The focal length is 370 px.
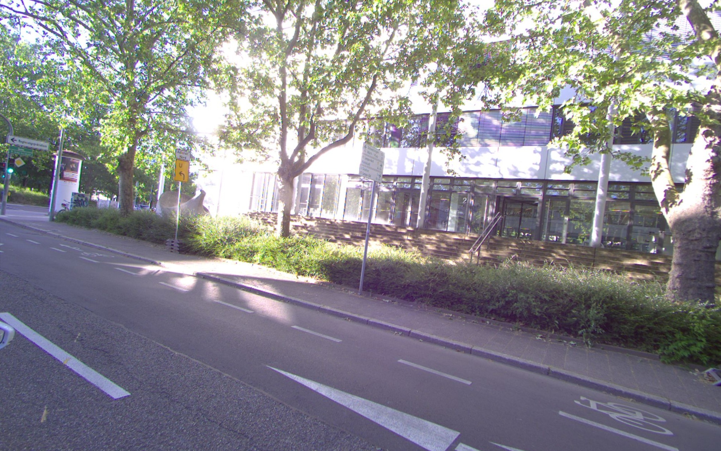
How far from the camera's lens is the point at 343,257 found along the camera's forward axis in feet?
34.4

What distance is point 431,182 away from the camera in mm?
22561

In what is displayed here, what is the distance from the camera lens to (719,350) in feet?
19.8

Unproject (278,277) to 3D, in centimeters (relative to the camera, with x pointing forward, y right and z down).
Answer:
(1040, -236, 114)

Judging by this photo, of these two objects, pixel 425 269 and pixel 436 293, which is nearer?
pixel 436 293

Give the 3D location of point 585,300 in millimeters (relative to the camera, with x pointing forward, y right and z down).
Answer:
(6937, 4178, 1162)

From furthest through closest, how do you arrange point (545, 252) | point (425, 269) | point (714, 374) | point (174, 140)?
point (174, 140), point (545, 252), point (425, 269), point (714, 374)

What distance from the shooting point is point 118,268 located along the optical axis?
932 centimetres

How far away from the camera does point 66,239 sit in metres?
14.0

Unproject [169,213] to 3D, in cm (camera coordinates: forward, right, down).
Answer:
(1546, -802, -89)

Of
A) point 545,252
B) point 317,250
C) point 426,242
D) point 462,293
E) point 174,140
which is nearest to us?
point 462,293

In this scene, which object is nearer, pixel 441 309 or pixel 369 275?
pixel 441 309

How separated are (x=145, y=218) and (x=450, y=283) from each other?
1277 cm

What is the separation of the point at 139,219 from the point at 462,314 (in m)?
13.6

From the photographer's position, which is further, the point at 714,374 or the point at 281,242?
the point at 281,242

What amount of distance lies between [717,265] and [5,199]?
49925 mm

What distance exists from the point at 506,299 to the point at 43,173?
5948cm

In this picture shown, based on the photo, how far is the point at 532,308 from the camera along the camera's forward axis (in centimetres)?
738

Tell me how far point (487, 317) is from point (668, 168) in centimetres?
468

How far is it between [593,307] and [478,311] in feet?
7.08

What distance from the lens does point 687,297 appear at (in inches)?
262

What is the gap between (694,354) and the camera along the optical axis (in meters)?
6.00

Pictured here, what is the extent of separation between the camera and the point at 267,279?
10087mm
